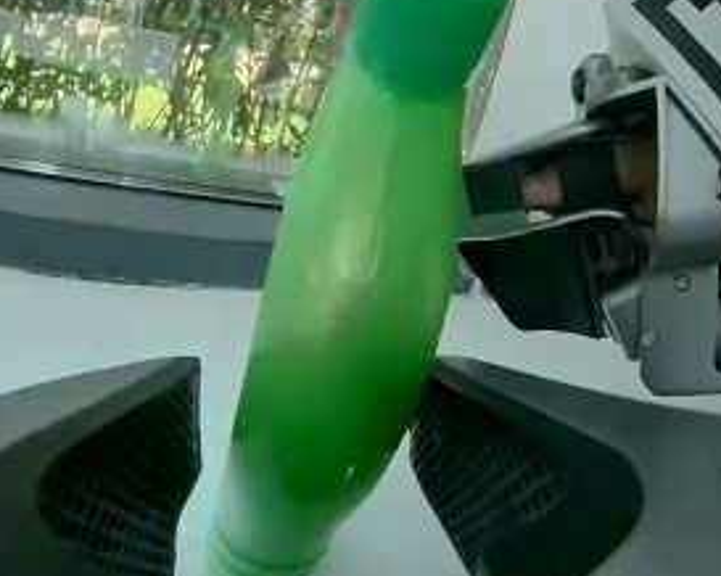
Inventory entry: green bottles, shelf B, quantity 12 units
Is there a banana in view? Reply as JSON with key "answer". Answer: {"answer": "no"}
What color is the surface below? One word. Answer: White
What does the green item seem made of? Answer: Translucent plastic
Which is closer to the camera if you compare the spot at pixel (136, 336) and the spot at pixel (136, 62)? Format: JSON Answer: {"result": "spot at pixel (136, 336)"}
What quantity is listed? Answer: 12 units
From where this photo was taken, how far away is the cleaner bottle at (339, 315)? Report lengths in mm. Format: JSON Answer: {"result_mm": 74}
